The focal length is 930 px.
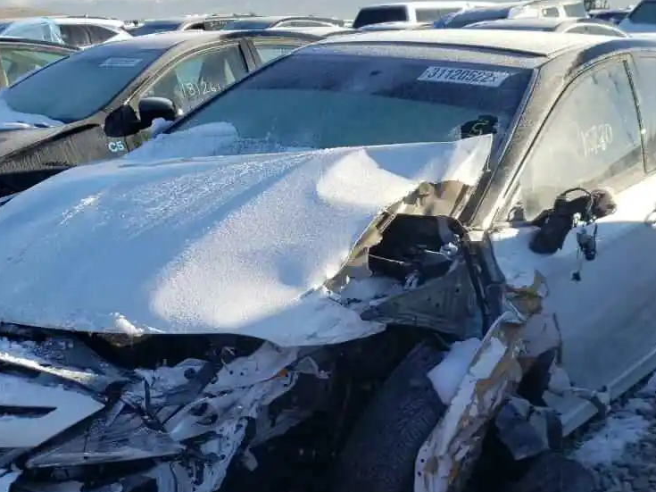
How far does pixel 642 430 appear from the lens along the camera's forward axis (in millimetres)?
3925

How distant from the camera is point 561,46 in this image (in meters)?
3.95

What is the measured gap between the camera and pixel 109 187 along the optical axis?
128 inches

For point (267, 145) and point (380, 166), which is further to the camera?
point (267, 145)

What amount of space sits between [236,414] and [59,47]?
676cm

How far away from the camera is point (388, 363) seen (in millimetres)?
2951

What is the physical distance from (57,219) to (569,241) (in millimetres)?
1779

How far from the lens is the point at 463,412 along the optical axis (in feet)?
8.59

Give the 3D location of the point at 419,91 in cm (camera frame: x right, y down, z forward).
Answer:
(36, -61, 377)

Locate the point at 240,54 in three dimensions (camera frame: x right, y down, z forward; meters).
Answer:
(-0.63, -1.37, 6.78)

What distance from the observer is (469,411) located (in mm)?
2632

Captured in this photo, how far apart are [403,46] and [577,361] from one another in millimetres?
1565

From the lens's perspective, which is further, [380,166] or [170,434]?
[380,166]

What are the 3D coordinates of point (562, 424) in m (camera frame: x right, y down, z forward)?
(0.77, 0.59, 3.06)

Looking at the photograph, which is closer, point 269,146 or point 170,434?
point 170,434

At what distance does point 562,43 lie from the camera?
4009mm

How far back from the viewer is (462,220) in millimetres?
3133

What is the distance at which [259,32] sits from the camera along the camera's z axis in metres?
6.98

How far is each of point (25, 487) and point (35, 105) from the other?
14.7 ft

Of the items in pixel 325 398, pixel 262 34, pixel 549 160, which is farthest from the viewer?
pixel 262 34

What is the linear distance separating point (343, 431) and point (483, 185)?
992mm

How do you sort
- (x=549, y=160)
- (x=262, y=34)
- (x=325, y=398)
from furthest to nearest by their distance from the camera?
(x=262, y=34) > (x=549, y=160) > (x=325, y=398)

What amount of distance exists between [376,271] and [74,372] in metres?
0.98
